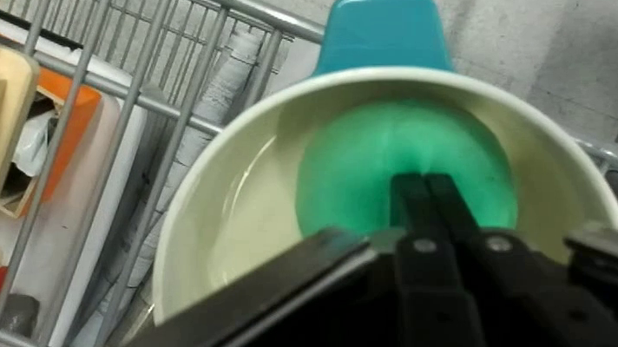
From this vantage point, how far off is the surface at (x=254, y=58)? Approx. 764 millimeters.
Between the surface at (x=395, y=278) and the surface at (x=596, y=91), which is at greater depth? The surface at (x=596, y=91).
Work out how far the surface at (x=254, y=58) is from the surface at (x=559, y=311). Approx. 692 millimeters.
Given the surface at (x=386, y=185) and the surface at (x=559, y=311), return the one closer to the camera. The surface at (x=559, y=311).
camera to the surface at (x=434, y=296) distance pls Approx. 105 millimeters.
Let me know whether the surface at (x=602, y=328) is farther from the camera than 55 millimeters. Yes.
